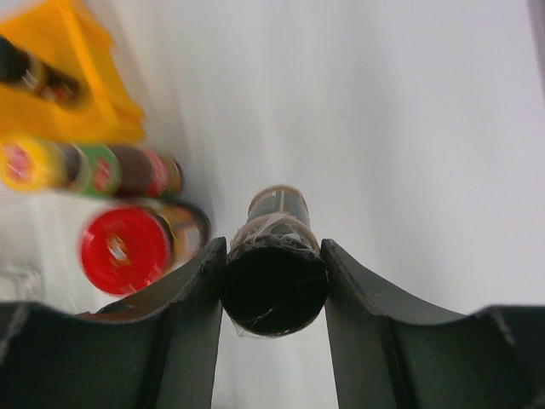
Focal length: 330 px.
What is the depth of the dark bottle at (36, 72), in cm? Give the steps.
Actual span ≈ 3.1 cm
Opposite edges: (26, 91), (43, 61)
Apparent span = √((43 - 26)² + (91 - 61)²) = 34 px
Distance from the camera = focal length × actual span / apparent span = 330 × 3.1 / 34 = 30.1 cm
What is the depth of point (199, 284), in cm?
9.4
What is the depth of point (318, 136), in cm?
35.1
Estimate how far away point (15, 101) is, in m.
0.342
